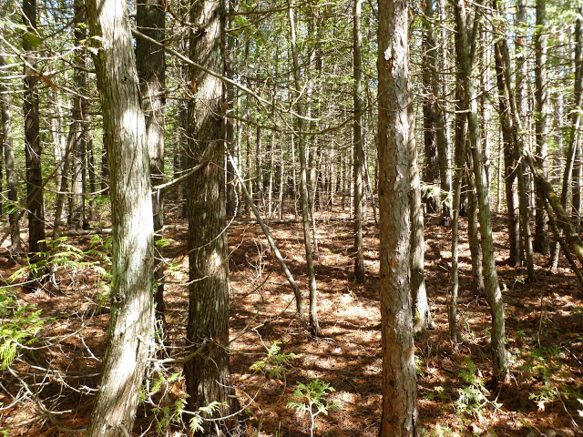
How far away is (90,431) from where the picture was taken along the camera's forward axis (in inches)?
95.0

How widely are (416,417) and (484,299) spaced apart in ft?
18.9

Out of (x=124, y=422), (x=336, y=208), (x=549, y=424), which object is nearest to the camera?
(x=124, y=422)

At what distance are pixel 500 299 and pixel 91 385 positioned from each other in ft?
20.5

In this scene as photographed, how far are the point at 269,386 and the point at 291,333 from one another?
1585 millimetres

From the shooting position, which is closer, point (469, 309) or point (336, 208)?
point (469, 309)

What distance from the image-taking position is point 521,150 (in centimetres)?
501

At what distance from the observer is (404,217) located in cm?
347

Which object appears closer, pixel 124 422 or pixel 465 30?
pixel 124 422

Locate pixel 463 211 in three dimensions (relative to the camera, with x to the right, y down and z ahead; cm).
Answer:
(671, -27, 1359)

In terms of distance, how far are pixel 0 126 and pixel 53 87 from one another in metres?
12.1

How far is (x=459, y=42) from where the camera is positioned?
5.39 meters

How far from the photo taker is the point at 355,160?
9.16m

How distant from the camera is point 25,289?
330 inches

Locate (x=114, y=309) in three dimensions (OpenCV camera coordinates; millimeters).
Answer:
(-1280, 662, 2512)

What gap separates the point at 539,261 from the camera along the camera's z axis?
990cm

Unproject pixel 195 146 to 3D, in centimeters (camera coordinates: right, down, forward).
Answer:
(-111, -84, 401)

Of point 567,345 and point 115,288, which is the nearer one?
point 115,288

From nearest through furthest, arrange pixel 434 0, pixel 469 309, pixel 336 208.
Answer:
pixel 469 309
pixel 434 0
pixel 336 208

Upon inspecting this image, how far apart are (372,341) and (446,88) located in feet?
36.3

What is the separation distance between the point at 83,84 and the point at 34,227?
4.31 metres

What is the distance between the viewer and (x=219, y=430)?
4039mm

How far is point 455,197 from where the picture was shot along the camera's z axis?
19.7 ft
